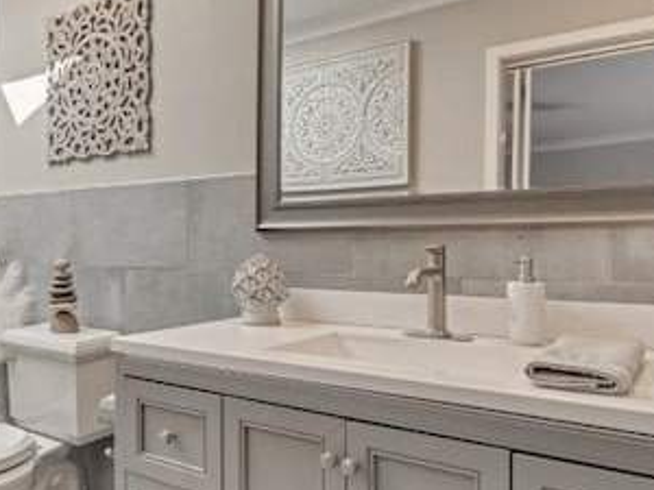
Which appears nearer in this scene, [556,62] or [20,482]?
[556,62]

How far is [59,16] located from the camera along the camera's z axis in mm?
2310

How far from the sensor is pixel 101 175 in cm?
222

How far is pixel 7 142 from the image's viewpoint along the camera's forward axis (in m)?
2.51

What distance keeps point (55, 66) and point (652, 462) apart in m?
2.34

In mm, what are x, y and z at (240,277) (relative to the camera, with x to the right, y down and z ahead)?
(-248, 90, 1656)

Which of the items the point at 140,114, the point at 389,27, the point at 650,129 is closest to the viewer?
the point at 650,129

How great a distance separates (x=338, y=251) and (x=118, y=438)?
2.51 ft

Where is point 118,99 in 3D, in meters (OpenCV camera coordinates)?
(-0.78, -0.54, 2.14)

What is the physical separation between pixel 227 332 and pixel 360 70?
31.5 inches

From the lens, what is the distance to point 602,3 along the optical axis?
56.4 inches

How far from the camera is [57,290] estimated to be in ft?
6.95

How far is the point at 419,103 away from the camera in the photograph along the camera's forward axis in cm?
161

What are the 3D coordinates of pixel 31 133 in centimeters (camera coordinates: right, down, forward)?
(-128, -48, 243)

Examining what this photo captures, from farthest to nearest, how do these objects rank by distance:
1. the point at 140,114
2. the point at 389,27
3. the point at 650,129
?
1. the point at 140,114
2. the point at 389,27
3. the point at 650,129

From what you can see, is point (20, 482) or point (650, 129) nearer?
point (650, 129)

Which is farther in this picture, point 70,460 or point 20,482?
point 70,460

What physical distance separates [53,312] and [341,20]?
143 cm

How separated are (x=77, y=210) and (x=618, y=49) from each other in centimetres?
185

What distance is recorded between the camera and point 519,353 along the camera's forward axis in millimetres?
1361

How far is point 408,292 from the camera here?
5.31 ft

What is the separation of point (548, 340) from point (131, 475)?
97 centimetres

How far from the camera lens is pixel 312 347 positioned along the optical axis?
146 cm
